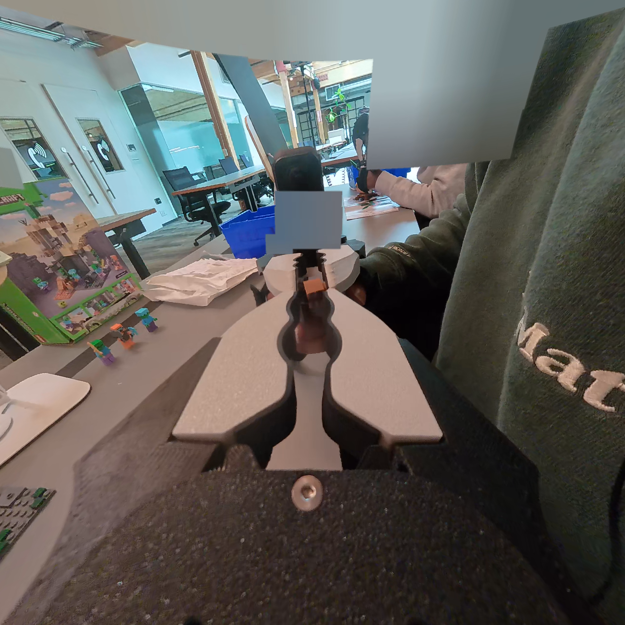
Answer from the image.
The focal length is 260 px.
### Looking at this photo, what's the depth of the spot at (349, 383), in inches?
3.0

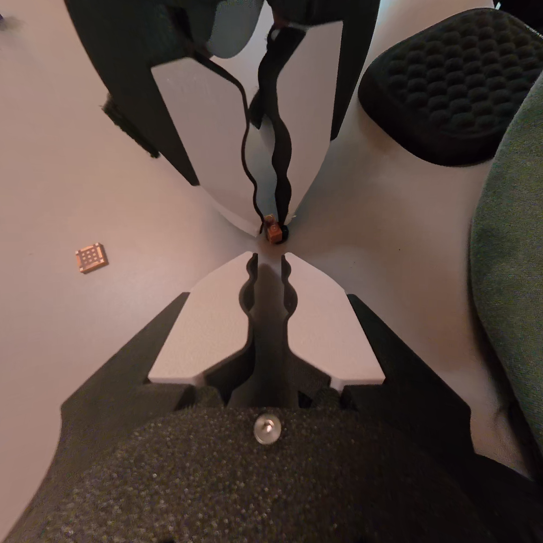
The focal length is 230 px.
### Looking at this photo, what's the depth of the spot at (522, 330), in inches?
4.4

